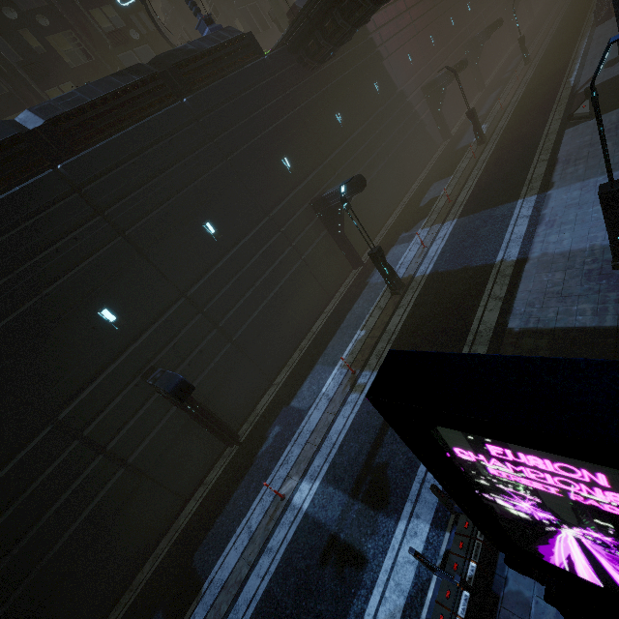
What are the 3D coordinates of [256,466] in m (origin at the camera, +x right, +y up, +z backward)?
(-1.99, -5.94, -11.70)

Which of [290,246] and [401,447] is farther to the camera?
[290,246]

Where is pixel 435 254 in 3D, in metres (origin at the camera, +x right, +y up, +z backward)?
(6.14, 2.66, -15.06)

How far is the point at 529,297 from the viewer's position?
9.90 metres

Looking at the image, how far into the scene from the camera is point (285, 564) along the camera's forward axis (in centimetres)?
828

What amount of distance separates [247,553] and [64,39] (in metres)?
30.7

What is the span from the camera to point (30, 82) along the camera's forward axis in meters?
17.5

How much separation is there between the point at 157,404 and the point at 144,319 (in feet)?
10.9

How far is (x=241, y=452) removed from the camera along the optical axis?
12.9m

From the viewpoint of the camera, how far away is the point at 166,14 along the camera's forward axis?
2889cm

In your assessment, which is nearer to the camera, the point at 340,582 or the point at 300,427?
the point at 340,582

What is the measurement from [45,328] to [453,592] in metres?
13.0

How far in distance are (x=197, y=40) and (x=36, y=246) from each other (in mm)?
12539

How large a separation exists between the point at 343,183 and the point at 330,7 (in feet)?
33.3

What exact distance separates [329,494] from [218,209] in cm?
1227

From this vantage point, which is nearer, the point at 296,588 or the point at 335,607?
the point at 335,607

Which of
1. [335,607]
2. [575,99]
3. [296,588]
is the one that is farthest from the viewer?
[575,99]

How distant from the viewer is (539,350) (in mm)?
8422

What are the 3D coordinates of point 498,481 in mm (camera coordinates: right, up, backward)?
(1564, -1420, -2561)

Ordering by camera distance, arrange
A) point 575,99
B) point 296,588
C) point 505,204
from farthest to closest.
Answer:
1. point 575,99
2. point 505,204
3. point 296,588

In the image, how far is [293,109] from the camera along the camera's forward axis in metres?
17.5

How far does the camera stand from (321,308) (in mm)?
17859

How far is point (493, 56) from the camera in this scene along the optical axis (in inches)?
1501
